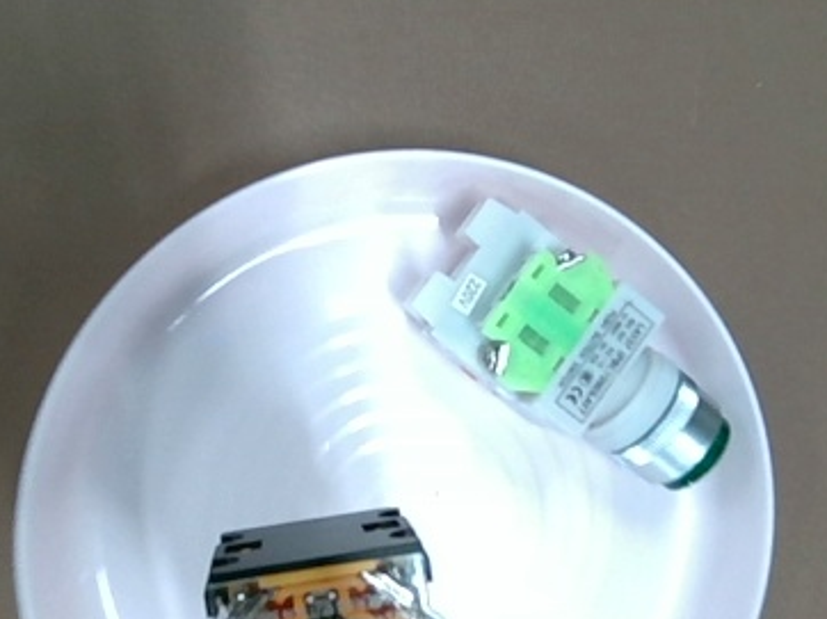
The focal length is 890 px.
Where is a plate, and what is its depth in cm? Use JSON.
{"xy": [254, 382], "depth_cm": 21.0}
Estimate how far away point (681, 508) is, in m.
0.230
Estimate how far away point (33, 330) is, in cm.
20.5
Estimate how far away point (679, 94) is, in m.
0.229
